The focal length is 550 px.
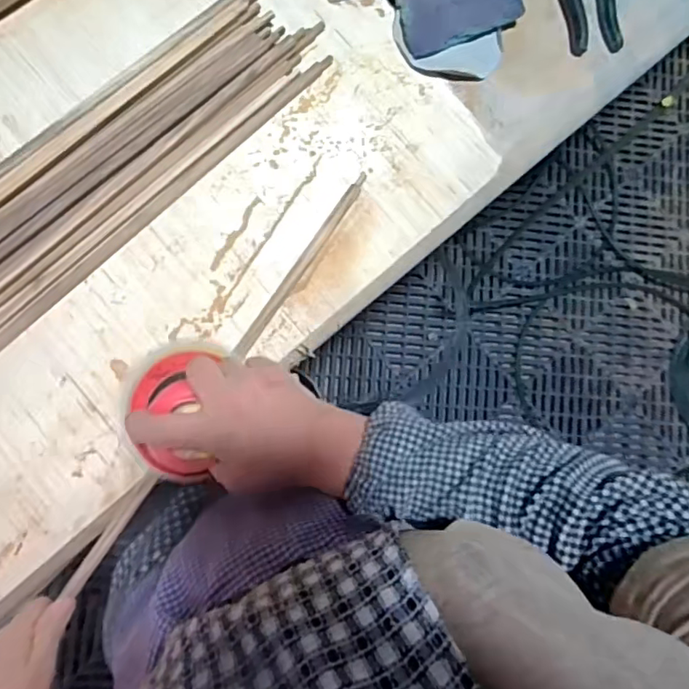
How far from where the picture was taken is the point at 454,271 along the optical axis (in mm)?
1259

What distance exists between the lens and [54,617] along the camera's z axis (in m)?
0.454

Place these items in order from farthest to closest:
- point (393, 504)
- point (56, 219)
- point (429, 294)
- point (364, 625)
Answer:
point (429, 294) → point (56, 219) → point (393, 504) → point (364, 625)

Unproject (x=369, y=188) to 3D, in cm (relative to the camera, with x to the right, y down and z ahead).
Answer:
(2.3, -15.1, 51.0)

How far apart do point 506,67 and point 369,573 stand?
1.637ft

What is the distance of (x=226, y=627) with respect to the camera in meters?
0.246

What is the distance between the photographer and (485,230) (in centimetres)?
126.6

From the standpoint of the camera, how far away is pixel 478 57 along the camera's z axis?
52.2 centimetres

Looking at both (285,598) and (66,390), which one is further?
(66,390)

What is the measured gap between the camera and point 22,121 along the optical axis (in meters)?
0.454

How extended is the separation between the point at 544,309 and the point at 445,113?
85.4 cm

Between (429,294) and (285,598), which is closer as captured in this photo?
(285,598)

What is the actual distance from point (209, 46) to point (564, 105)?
0.355 metres

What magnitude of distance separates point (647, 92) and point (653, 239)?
1.143 ft

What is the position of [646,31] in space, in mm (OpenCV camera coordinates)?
(317, -332, 558)

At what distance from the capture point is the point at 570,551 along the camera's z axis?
0.318 meters

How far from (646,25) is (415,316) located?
76.1cm

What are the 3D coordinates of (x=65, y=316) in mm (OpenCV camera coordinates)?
(-245, -27, 468)

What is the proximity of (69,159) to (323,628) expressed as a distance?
420 millimetres

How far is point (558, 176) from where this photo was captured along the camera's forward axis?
127.1 centimetres

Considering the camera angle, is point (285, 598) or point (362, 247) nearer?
point (285, 598)

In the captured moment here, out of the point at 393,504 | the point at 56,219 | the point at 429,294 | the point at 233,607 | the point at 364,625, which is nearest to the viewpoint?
the point at 364,625

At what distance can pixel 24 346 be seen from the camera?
46.1cm
